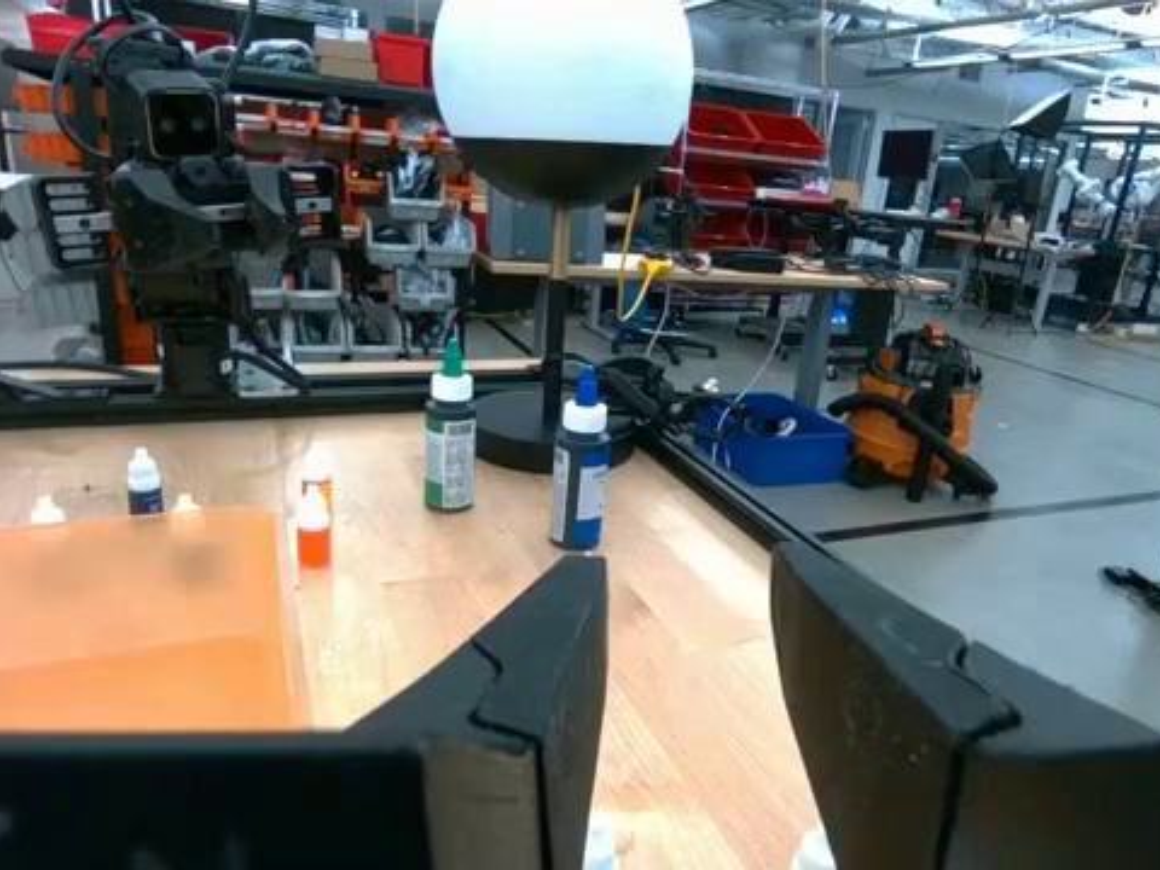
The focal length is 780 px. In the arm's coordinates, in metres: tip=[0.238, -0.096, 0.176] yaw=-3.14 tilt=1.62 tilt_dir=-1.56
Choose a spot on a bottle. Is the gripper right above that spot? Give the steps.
Bottle: at (448, 412)
Going straight down, the gripper lands: below the image
Error right in the image ≈ -0.115 m
Error up in the image ≈ 0.404 m
Image right, in the arm's axes = (cos(yaw), sin(yaw)) = (cos(-3.14), sin(-3.14)) = (-1.000, -0.002)
Image up, in the arm's axes = (-sin(yaw), cos(yaw)) = (0.002, -1.000)
Move = error right × image right + error up × image up = -0.115 × (-1.000, -0.002) + 0.404 × (0.002, -1.000) = (0.116, -0.404) m
Target = tip + move = (0.238, -0.096) + (0.116, -0.404) = (0.354, -0.500) m
Length of the move = √(0.116² + (-0.404)²) = 0.420 m
Lined up (within 0.02 m)? 0.420 ≥ 0.02, so no
